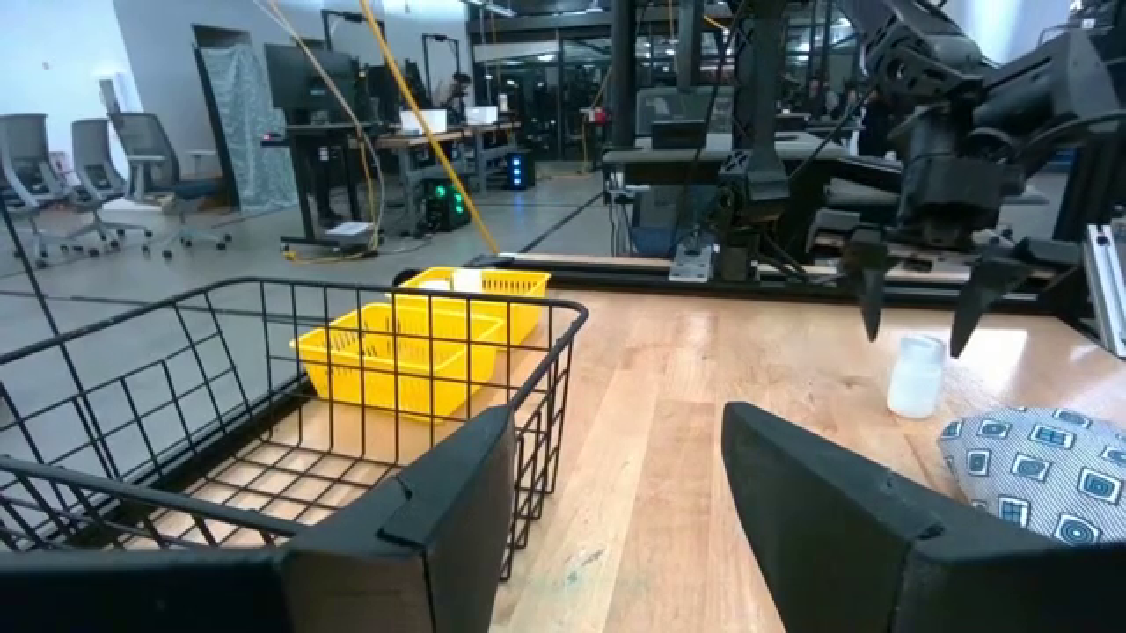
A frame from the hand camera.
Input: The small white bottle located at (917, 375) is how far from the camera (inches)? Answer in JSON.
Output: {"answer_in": 17.7}
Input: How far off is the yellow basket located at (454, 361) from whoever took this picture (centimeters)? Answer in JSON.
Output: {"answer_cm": 46.9}
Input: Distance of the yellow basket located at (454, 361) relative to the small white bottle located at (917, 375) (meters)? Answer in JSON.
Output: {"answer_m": 0.372}
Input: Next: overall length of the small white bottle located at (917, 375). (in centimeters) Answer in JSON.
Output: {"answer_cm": 6.9}
